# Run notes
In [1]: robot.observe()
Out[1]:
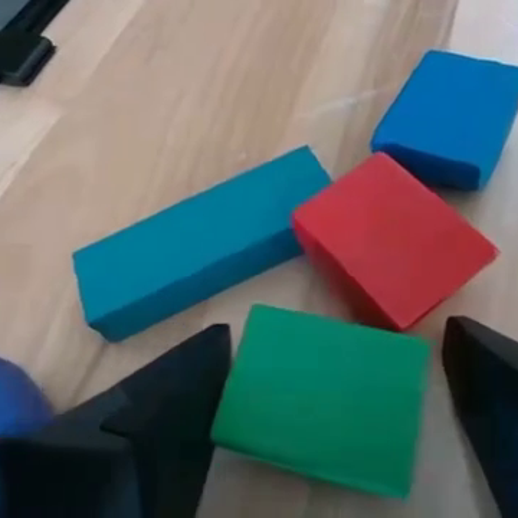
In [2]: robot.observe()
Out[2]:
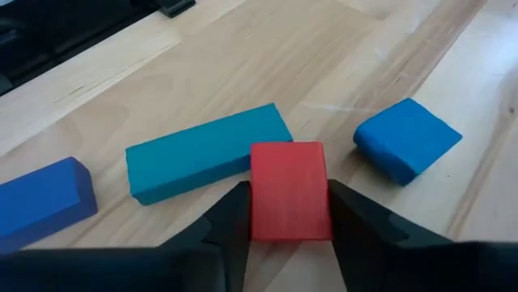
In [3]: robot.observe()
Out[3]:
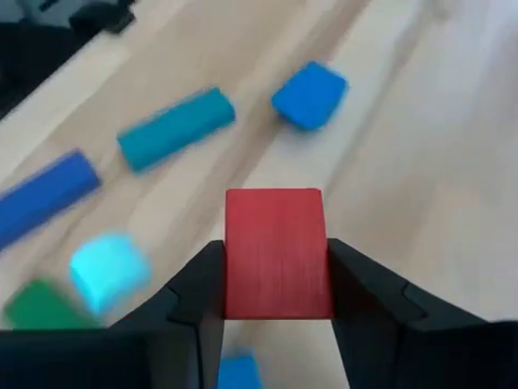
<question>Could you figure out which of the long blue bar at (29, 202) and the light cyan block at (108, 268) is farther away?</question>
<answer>the long blue bar</answer>
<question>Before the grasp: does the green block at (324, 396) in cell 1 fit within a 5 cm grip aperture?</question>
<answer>yes</answer>
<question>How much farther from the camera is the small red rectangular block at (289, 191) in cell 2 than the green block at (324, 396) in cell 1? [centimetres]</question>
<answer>2.0 cm</answer>
